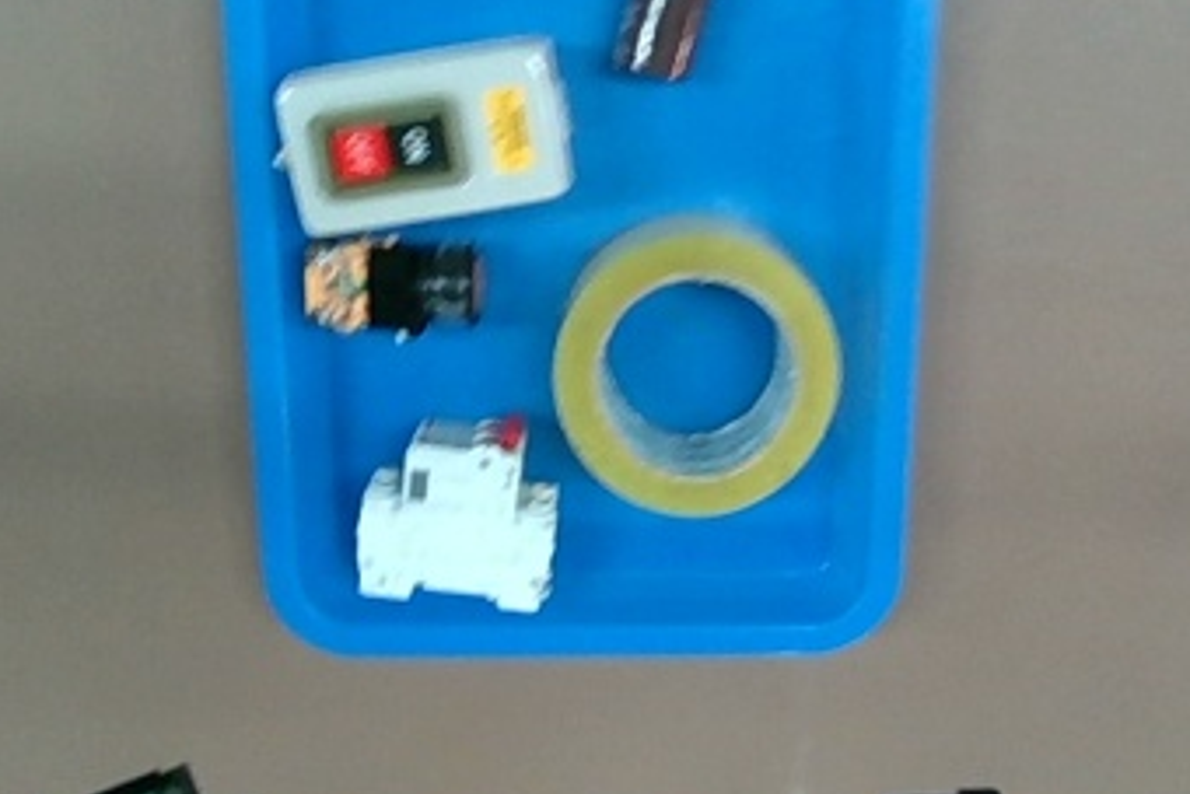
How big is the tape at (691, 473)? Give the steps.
Real size ≈ 11.6 cm
Edge pixels: (651, 509), (745, 227)
Size in the image = √((745 - 651)² + (509 - 227)²) = 297 px
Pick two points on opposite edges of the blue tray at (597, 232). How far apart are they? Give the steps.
Real size ≈ 26.3 cm
Edge pixels: (239, 232), (922, 232)
Size in the image = 922 - 239 = 683 px
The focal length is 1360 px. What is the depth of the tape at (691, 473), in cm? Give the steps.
Depth = focal length · real size / size in the image = 1360 · 11.6 / 297 = 53.1 cm
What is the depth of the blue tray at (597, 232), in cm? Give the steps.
Depth = focal length · real size / size in the image = 1360 · 26.3 / 683 = 52.4 cm
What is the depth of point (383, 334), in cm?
56.0
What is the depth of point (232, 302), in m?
0.554
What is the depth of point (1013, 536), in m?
0.596
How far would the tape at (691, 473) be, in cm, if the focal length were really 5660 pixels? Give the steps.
Depth = focal length · real size / size in the image = 5660 · 11.6 / 297 = 221.1 cm
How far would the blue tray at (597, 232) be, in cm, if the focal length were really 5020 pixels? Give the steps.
Depth = focal length · real size / size in the image = 5020 · 26.3 / 683 = 193.3 cm
